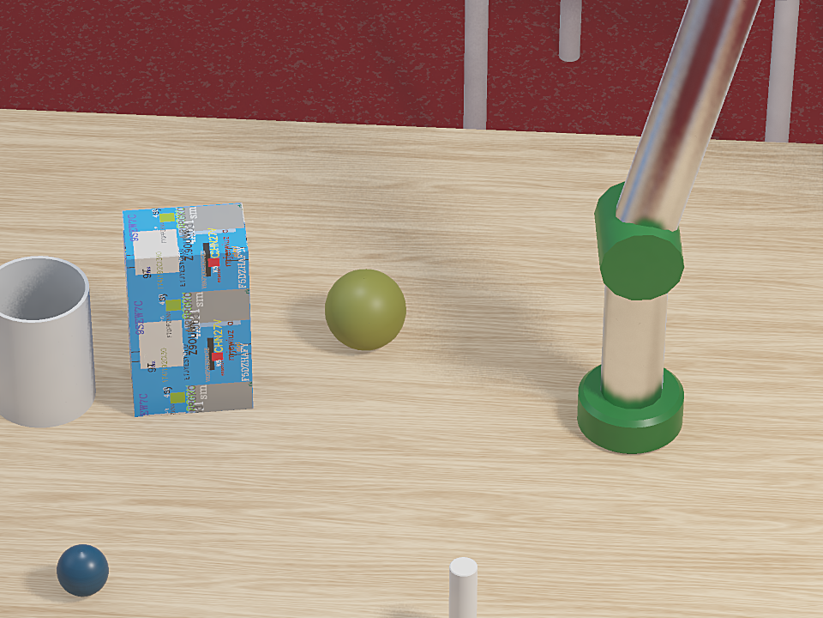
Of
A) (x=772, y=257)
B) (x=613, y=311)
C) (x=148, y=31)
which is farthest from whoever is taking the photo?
(x=148, y=31)

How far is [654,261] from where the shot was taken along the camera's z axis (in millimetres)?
2927

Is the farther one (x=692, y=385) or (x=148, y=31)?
(x=148, y=31)

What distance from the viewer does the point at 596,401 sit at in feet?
9.976

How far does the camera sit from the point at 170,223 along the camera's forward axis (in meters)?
3.010

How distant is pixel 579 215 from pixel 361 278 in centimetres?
26.0

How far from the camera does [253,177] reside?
3.326 m

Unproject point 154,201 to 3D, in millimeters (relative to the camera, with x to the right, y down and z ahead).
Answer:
(-221, -93, 3299)

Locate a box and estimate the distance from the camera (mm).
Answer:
[188,309], 3014 mm

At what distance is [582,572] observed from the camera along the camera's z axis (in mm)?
2938

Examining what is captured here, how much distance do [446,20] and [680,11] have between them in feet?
1.037

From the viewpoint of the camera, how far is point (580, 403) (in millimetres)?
3046

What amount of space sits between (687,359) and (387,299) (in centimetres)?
25.3

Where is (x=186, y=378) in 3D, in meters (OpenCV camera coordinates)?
(-0.180, 0.056, 3.058)

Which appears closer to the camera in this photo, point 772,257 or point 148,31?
point 772,257

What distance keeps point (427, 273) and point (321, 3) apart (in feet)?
6.537

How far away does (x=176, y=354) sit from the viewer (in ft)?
9.978

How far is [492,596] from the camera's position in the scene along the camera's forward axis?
2916mm
